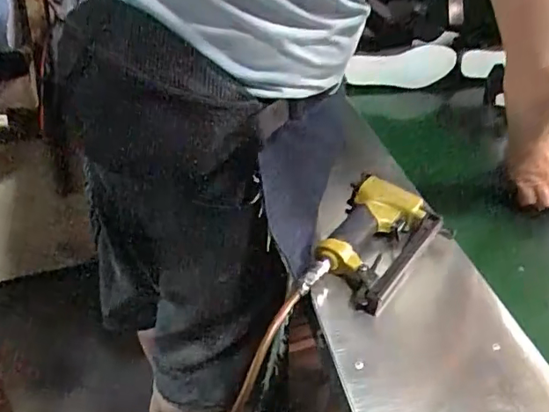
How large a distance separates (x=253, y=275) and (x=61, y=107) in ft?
1.758

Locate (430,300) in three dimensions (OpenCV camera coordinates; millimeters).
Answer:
(202, 122, 689)

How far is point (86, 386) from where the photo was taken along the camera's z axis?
3.735ft

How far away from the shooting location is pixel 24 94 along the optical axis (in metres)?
1.032

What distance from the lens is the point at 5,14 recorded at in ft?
3.300

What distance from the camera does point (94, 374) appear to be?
1140 mm

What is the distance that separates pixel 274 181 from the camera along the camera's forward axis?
0.597 meters

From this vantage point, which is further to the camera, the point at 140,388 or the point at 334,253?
the point at 140,388

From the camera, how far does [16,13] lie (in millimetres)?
1017

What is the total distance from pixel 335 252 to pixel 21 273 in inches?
39.56

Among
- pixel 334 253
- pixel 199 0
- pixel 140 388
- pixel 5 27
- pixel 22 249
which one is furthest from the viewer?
pixel 22 249

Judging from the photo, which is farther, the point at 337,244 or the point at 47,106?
the point at 47,106

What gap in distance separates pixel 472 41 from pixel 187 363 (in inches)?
39.89

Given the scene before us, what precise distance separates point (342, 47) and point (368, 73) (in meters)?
0.612

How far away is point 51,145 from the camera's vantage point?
3.516 ft

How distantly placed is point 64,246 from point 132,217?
1.976 ft

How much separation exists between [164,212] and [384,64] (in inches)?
25.41

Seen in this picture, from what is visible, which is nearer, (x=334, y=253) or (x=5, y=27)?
(x=334, y=253)

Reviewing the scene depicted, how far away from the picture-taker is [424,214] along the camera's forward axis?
0.699 meters

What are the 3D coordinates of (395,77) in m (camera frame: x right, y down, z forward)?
(0.269, -0.284, 1.182)

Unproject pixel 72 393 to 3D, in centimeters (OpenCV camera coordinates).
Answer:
(-43.0, 40.0, 113.4)

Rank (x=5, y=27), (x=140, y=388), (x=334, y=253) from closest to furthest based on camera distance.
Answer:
1. (x=334, y=253)
2. (x=5, y=27)
3. (x=140, y=388)

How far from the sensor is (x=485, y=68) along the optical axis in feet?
4.434
